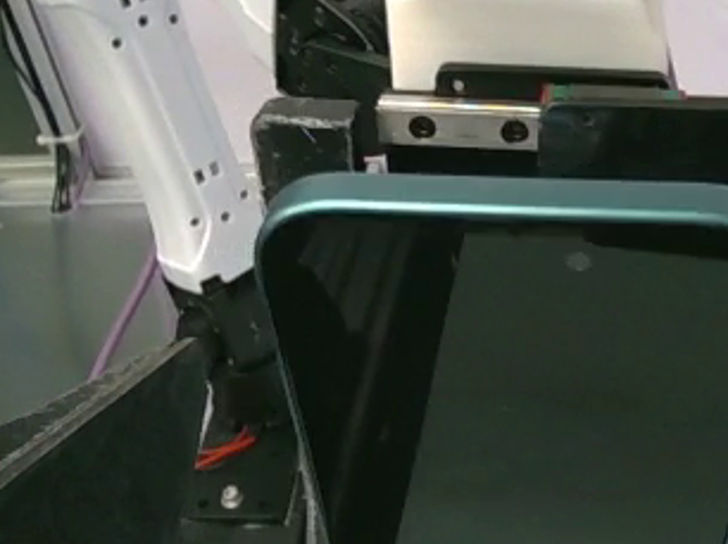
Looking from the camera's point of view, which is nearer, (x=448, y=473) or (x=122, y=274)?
(x=448, y=473)

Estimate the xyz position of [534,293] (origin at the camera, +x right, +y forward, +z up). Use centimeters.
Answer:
(2.2, 11.7, -0.3)

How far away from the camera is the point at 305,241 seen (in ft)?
0.390

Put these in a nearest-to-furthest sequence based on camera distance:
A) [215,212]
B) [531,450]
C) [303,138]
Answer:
[531,450] < [303,138] < [215,212]

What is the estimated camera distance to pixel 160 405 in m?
0.133

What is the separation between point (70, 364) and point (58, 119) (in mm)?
277

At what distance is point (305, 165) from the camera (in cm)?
19.0

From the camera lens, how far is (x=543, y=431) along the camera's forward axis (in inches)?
5.36

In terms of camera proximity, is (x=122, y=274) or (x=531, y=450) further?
(x=122, y=274)

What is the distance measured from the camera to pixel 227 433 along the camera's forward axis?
65.7 centimetres

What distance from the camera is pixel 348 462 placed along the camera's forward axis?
0.151 metres

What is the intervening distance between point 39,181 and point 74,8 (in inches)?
19.81

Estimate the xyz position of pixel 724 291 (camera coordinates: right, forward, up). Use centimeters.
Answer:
(4.5, 11.1, -0.2)

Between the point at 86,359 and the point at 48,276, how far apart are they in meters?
0.123

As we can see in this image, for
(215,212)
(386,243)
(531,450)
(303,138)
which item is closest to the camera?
(386,243)

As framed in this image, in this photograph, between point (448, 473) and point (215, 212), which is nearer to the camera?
point (448, 473)

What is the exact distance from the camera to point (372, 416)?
0.464ft

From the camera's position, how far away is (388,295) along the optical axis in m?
0.123

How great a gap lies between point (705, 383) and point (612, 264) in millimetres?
25

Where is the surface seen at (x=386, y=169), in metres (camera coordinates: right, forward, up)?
(0.006, 0.218, 0.024)

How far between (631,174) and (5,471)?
137 millimetres

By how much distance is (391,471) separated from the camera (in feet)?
0.492

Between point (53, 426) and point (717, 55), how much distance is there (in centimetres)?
79.0
